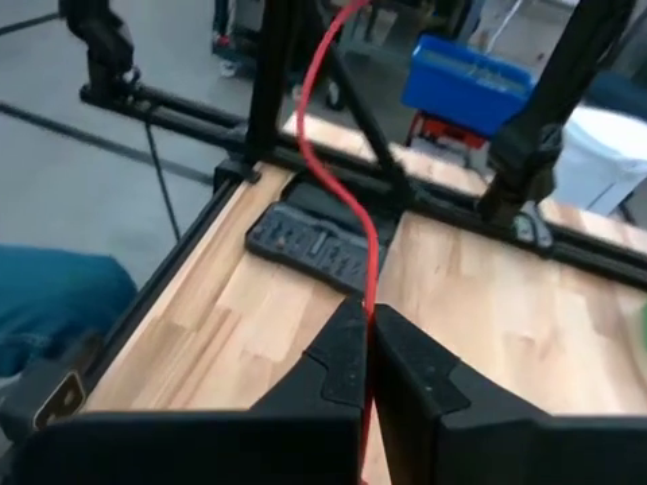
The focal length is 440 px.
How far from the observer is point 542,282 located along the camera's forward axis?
1.934ft

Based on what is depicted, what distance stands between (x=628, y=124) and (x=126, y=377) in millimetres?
1932

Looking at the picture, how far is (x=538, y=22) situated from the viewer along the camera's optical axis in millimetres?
3828

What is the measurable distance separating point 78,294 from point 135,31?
2.641 meters

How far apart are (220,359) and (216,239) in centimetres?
15.8

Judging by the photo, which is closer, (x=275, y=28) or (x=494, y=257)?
(x=275, y=28)

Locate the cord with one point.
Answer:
(356, 208)

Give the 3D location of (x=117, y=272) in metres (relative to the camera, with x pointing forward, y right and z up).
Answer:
(0.541, -0.255, -0.038)

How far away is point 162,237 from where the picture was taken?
59.27 inches

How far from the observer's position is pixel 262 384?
15.31 inches

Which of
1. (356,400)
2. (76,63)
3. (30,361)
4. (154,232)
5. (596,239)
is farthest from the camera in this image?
(76,63)

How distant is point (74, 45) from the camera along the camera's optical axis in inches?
92.22

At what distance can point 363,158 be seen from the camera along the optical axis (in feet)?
2.213

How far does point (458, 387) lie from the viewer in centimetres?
6.4

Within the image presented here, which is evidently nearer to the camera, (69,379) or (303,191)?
(69,379)

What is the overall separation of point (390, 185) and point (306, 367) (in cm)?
59.2

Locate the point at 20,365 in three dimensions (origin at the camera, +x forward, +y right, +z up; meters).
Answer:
(0.509, -0.355, -0.145)

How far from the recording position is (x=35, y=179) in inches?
61.59
